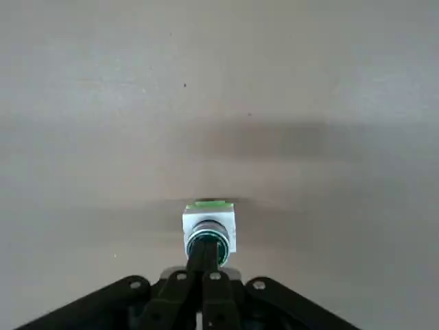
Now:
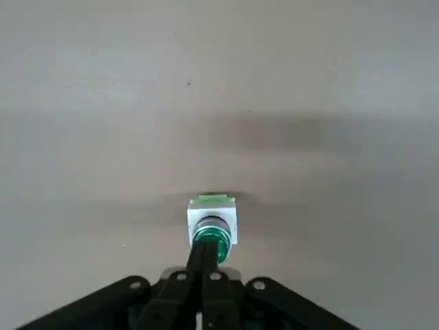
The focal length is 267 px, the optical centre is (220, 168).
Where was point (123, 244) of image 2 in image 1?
[116, 252]
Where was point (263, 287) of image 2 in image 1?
on the gripper
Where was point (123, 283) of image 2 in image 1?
on the gripper
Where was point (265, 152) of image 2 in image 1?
[263, 157]
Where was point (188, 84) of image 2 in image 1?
[184, 86]
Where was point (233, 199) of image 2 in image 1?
[232, 204]
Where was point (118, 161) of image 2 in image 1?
[111, 167]
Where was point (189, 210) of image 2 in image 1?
[185, 215]
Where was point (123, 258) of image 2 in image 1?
[116, 267]
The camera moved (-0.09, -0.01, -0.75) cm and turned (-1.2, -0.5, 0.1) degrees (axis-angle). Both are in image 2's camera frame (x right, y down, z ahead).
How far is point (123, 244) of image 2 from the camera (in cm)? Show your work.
Match in image 1: (116, 252)
Lens distortion: small
Without the rotation = (116, 252) rotated by (1.2, 0.5, -0.1) degrees = (119, 246)
Shift in x = 119 - 123 = -4 px, too small to triangulate
Depth ≈ 25.7 cm
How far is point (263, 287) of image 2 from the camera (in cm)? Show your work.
Match in image 1: it moves with the camera, so can't triangulate
Depth ≈ 10.0 cm
